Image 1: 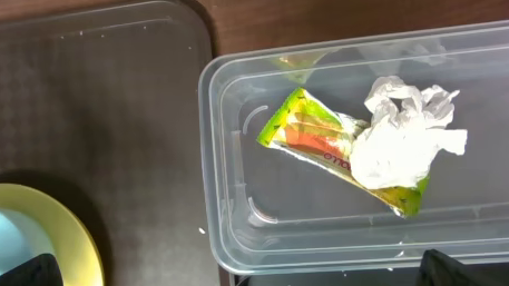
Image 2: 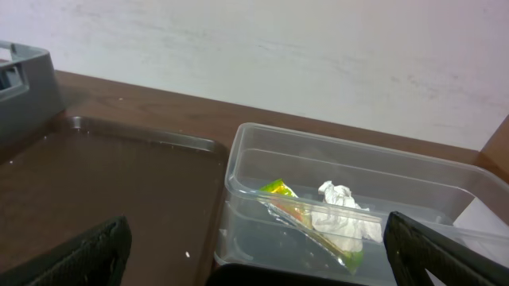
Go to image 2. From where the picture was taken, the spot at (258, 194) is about 8 inches away.
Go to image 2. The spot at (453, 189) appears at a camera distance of 13 inches.
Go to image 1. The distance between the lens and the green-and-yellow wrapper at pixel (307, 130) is 11 inches.
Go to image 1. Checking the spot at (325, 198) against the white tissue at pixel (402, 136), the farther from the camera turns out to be the spot at (325, 198).
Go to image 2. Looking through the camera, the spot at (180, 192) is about 13 inches away.
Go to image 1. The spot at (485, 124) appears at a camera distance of 12 inches.
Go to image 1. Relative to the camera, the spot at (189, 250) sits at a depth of 12 inches.
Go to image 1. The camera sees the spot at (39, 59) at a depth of 13 inches.
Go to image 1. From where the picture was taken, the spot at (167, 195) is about 12 inches away.
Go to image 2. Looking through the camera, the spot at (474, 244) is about 9 inches away.
